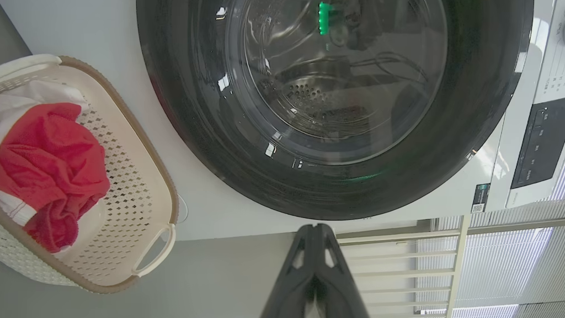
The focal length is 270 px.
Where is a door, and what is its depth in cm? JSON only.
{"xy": [201, 146], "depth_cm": 39.3}
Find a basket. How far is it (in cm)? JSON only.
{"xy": [118, 130], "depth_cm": 41.1}
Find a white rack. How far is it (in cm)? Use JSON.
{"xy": [400, 274], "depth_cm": 177.6}
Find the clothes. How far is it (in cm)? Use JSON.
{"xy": [52, 158], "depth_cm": 29.3}
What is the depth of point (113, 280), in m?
0.350
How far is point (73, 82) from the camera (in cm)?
34.0
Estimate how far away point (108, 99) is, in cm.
37.8
